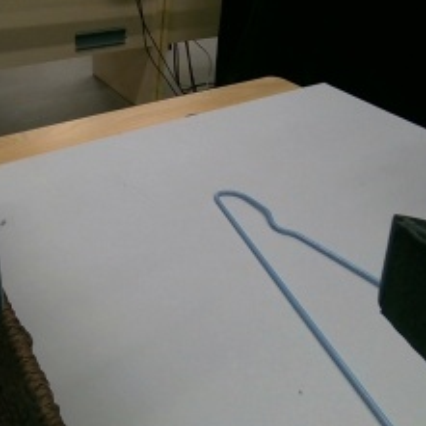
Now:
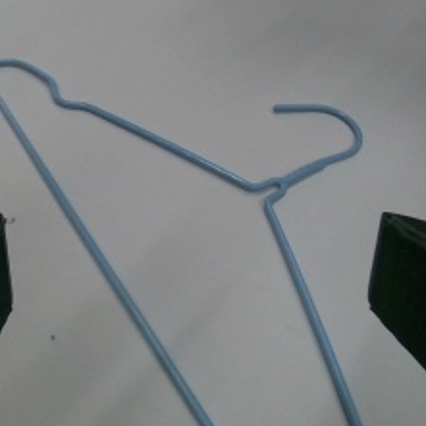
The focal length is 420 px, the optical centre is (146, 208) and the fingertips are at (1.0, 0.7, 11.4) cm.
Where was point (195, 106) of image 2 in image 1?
[376, 247]
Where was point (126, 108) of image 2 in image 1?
[324, 240]
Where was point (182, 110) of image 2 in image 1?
[366, 248]
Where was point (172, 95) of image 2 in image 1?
[357, 235]
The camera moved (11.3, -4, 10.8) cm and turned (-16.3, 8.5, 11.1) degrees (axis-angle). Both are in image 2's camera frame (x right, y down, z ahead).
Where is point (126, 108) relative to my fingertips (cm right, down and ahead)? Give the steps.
Same point in image 1: (324, 240)
Lens distortion: small
With the camera's turn undone = (324, 240) rotated by (16.3, -8.5, -11.1) degrees = (250, 92)
Parallax in x = 250 − 126 = 124 px
Pixels from centre = 250 − 146 = 104 px
Depth = (focal length × move right − pixels from centre × move ahead) / parallax = (420 × 11.3 − 104 × 10.8) / 124 = (4746 − 1123.2) / 124 = 3622.8 / 124 = 29.2 cm
Right of the camera = (x − centre x) × depth / focal length = (126 − 146) × 29.2 / 420 = -1.4 cm
Down from the camera = (y − centre y) × depth / focal length = (108 − 208) × 29.2 / 420 = -7.0 cm
From the fingertips = (right, down, depth) − fingertips = (-1.4, -7.0, 29.2) − (1.0, 0.7, 11.4) = (-2.4, -7.7, 17.8) cm
Is that point where the fingertips would close? no
